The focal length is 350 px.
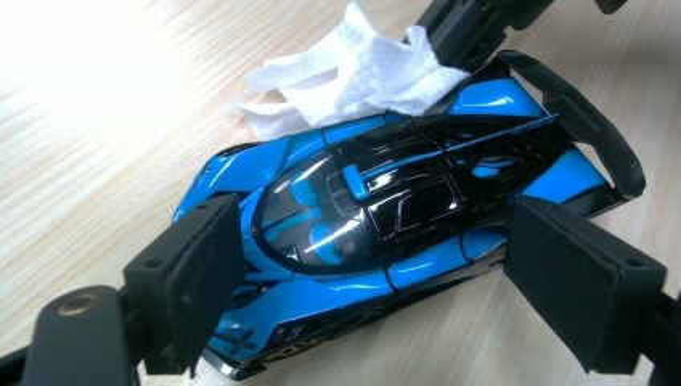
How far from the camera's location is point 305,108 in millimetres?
137

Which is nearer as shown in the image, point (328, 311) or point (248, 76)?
point (328, 311)

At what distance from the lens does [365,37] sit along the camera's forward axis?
0.401ft

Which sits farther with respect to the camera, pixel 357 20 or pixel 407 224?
pixel 357 20

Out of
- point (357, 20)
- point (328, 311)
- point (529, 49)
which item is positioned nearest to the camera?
point (328, 311)

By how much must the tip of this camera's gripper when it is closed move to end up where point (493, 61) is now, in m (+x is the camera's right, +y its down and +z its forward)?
(0.043, -0.053, 0.006)

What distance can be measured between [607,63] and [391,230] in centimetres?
17.5

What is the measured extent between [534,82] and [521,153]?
28 mm

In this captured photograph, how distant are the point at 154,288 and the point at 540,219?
0.259 feet

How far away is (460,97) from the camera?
0.369 feet

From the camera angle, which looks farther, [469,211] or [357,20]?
[357,20]

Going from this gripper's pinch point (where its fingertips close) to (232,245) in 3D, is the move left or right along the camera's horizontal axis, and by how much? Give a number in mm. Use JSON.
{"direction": "left", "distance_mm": 36}

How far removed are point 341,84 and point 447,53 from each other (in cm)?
4.0

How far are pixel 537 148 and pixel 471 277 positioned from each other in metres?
0.046

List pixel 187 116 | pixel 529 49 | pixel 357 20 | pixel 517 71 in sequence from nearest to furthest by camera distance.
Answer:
pixel 517 71, pixel 357 20, pixel 187 116, pixel 529 49

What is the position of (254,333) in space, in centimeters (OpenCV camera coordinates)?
(-2.0, 3.3, 8.2)

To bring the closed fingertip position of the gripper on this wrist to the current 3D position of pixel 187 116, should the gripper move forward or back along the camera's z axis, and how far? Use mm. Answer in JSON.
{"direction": "forward", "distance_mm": 43}

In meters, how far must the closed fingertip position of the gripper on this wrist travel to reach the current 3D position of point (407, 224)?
0.025

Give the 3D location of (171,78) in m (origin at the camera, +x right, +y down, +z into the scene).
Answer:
(-0.083, -0.056, 0.169)

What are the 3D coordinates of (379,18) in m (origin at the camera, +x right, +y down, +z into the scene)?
(0.022, -0.099, 0.197)

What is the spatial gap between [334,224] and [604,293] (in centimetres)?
5.7

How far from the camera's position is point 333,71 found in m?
0.141

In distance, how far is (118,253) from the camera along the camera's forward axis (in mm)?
123

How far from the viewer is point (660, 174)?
144mm

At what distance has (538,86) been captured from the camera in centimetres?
10.8

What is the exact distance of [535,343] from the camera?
110 millimetres

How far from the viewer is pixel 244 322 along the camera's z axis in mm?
83
